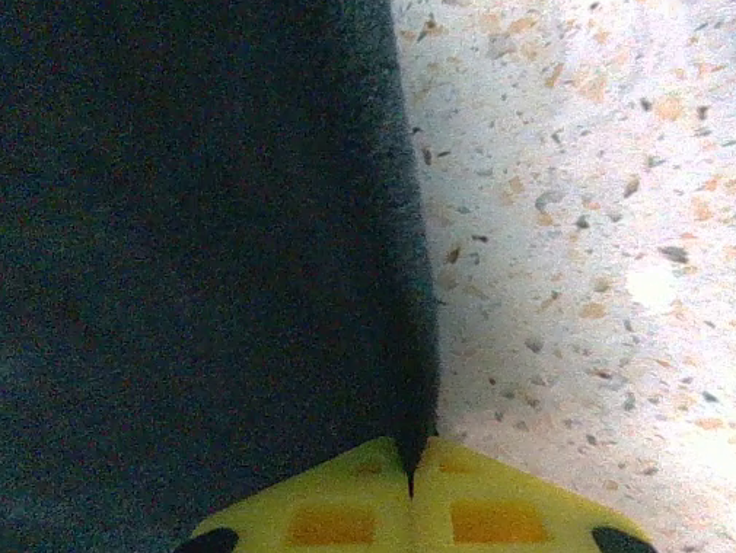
What's the depth to pixel (646, 117) in centimeters?
Answer:
Around 8.0 cm
For pixel (373, 472) and pixel (386, 364), whose distance to the camera is larger?
Answer:
Pixel (386, 364)
What distance separates pixel (395, 184) from the camera in centimeters?
Answer:
Around 8.9 cm
which one closer to camera, pixel (83, 547) or pixel (64, 136)?
Answer:
Pixel (64, 136)
In this image, is pixel (732, 251) over 7 cm away from the camera? True or false?
Answer:
True
